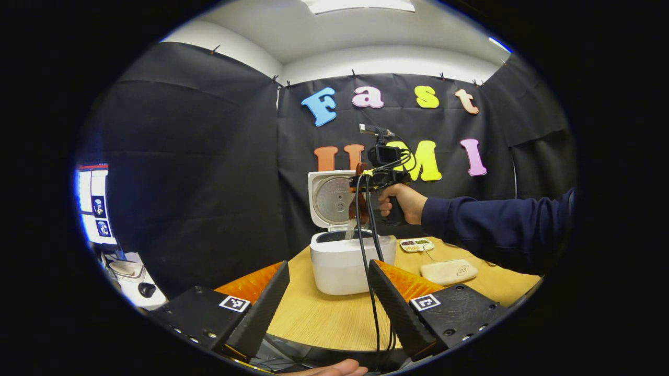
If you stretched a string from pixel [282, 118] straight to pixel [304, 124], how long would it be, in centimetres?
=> Pixel [282, 118] and pixel [304, 124] are 17.8 cm apart.
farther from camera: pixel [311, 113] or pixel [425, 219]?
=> For pixel [311, 113] versus pixel [425, 219], the deeper object is pixel [311, 113].
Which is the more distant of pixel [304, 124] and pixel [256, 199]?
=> Seen from the camera, of pixel [304, 124] and pixel [256, 199] the further one is pixel [304, 124].
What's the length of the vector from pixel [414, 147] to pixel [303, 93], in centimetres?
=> Measured in 3D, the distance from pixel [414, 147] to pixel [303, 93] is 89.4 cm.
